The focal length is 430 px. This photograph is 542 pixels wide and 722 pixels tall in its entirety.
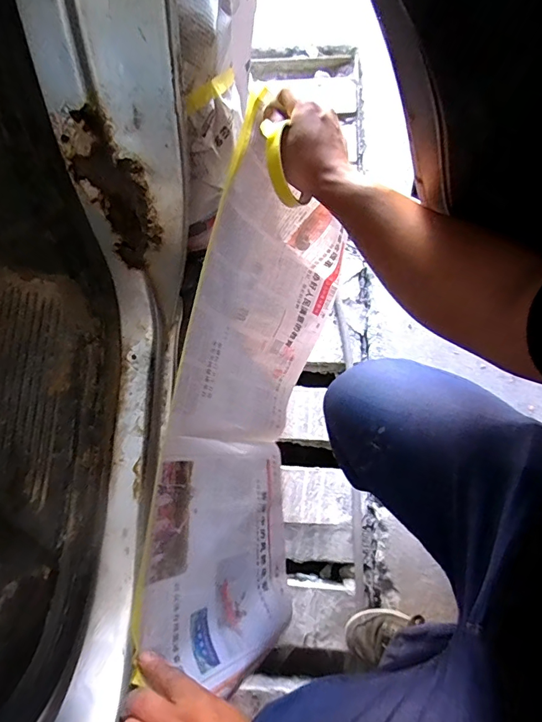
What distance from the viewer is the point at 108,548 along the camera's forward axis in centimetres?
41.8

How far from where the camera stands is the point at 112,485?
17.20 inches

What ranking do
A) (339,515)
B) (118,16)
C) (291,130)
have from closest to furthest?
(118,16) → (291,130) → (339,515)

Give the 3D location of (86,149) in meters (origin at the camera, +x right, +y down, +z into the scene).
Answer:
(-0.151, -0.173, 0.354)

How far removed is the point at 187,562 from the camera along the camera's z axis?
0.463 metres

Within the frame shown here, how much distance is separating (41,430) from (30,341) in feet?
0.313

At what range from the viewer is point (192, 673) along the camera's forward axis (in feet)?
1.419

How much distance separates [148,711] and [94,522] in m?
0.157

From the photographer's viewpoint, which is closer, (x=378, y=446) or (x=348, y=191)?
(x=348, y=191)

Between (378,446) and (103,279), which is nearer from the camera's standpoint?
(103,279)

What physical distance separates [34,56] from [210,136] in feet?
0.512

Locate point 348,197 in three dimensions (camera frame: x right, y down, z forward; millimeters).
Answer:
(74, -155, 409)

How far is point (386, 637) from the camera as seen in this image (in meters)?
0.690

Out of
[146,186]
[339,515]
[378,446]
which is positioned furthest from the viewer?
[339,515]

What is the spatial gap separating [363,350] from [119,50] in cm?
68.6

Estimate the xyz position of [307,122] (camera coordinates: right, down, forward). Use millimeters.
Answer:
(35, -230, 416)

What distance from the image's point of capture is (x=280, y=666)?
81.2cm

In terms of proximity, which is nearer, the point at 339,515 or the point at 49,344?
the point at 49,344

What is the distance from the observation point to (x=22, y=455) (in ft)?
1.351

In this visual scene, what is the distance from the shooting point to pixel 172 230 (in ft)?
1.352

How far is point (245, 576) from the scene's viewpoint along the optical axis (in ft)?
1.786

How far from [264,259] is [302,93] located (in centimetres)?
80.5

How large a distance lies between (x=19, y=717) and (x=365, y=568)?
627 mm
